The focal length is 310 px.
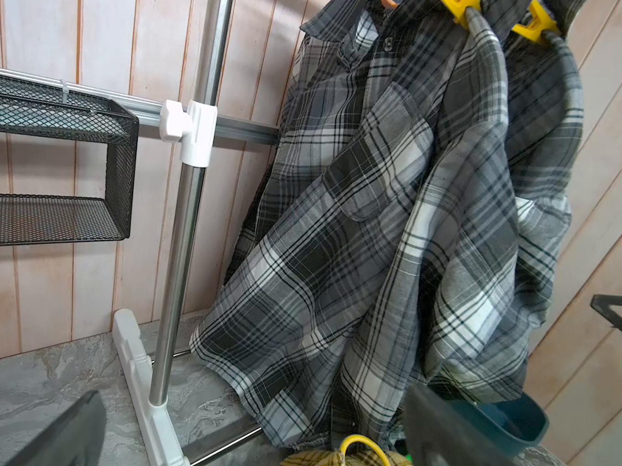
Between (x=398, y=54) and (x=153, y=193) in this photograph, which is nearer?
(x=398, y=54)

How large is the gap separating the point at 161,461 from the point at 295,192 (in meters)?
0.352

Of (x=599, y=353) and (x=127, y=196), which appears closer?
(x=127, y=196)

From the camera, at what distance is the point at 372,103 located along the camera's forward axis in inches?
13.65

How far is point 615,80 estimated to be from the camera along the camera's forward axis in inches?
25.56

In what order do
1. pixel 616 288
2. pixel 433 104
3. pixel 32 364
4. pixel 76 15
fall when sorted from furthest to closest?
pixel 616 288 > pixel 32 364 > pixel 76 15 > pixel 433 104

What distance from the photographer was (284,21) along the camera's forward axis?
1.673 feet

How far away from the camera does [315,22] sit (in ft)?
1.246

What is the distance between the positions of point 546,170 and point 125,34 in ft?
1.566

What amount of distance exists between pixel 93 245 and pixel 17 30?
0.278 meters

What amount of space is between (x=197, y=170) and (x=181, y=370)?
372 millimetres

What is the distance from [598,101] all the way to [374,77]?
559 mm

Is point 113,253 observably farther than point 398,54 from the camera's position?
Yes

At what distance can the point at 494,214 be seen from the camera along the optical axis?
0.267 m

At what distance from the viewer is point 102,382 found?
42.0cm

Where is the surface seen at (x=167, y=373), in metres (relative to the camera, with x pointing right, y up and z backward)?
(-0.178, -0.163, -0.357)

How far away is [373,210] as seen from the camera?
330 millimetres

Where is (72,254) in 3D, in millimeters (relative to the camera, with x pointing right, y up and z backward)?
(-369, -31, -418)

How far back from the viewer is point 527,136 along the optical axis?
0.312 metres

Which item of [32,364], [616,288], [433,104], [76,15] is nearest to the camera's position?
[433,104]

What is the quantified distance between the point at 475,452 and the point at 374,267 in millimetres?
257

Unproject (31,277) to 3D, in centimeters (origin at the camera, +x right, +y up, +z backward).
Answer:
(-41.3, -6.3, -38.7)

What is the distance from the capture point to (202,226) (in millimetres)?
568
